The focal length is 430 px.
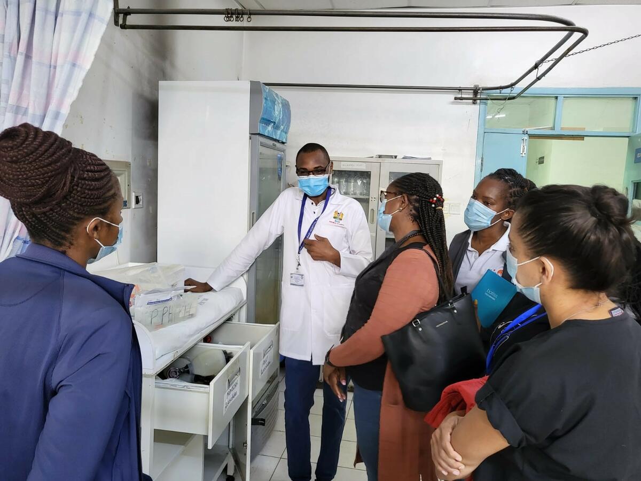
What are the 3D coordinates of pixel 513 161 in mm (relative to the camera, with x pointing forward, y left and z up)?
(4195, -1865, 761)

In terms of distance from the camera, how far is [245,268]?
232 cm

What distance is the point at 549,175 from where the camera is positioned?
21.0 ft

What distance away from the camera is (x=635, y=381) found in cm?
76

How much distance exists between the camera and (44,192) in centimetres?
78

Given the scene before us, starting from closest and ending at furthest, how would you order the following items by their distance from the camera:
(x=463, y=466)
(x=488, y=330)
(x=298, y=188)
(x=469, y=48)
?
(x=463, y=466) < (x=488, y=330) < (x=298, y=188) < (x=469, y=48)

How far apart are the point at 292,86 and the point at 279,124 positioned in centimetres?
166

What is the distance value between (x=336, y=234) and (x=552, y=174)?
548cm

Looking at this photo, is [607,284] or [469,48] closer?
[607,284]

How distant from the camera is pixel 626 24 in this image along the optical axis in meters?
3.91

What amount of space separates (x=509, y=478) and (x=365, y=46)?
4.04 metres

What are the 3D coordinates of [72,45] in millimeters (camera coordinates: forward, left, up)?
(1329, 758, 596)

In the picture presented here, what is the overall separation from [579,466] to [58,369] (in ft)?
3.05

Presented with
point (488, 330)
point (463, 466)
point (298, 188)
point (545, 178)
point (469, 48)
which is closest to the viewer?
point (463, 466)

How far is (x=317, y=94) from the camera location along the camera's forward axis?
14.0 ft

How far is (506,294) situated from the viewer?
1508 mm

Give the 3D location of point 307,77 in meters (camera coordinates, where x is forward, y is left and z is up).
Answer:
(4.27, 0.12, 1.60)

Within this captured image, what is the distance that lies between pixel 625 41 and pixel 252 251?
3984 mm

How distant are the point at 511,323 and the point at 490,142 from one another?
11.4ft

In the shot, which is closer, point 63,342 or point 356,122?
point 63,342

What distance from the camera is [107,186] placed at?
0.89 metres

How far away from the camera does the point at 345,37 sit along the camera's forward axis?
165 inches

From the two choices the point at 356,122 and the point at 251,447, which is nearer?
the point at 251,447
